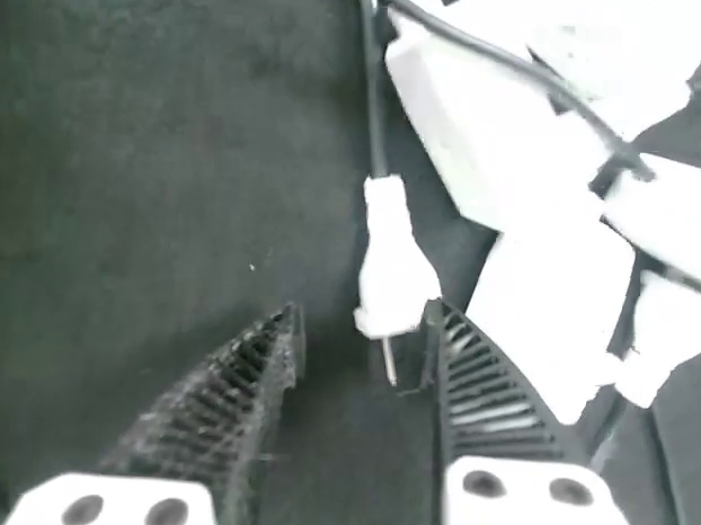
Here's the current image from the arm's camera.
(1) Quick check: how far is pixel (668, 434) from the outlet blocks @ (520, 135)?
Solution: About 14.3 centimeters.
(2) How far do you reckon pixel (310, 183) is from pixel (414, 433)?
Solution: About 8.3 centimeters.
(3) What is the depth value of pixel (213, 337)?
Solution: About 13.2 centimeters.
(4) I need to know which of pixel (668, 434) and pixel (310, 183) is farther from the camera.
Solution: Pixel (668, 434).
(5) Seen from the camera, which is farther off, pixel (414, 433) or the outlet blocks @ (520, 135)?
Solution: Pixel (414, 433).
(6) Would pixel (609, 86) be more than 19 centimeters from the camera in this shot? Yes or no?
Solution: No.
